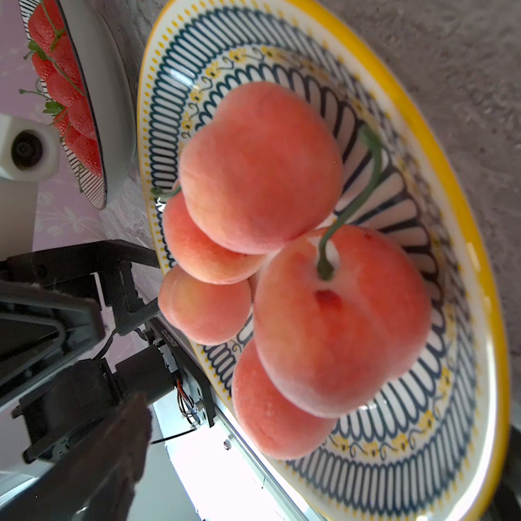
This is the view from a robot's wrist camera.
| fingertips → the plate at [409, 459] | 1.5 inches |
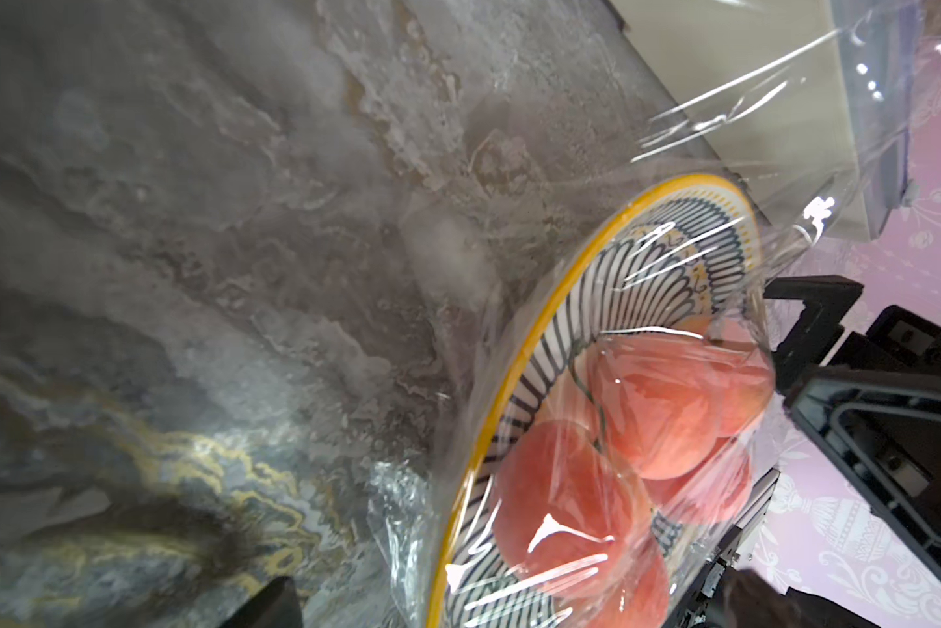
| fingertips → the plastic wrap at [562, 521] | 1.0 inches |
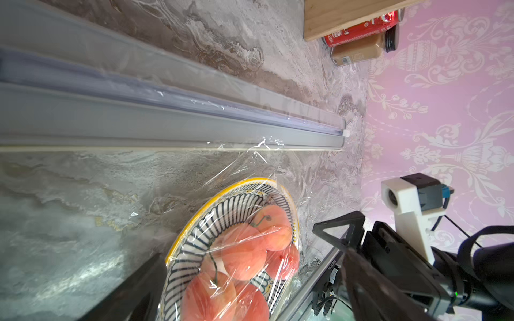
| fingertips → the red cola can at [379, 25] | 14.2 inches |
